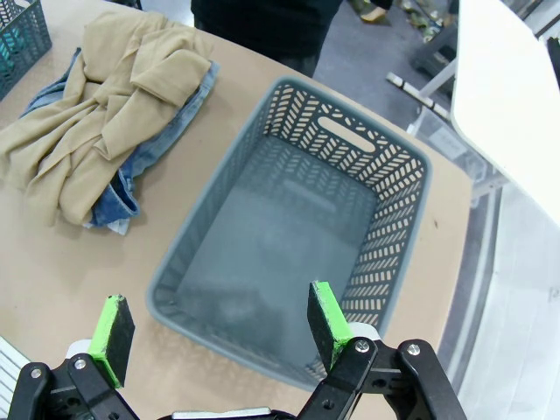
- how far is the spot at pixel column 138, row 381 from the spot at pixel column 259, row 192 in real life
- 299 mm
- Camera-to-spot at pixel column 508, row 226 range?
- 1521 mm
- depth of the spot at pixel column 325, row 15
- 514 mm
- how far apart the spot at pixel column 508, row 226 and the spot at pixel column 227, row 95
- 1787 mm
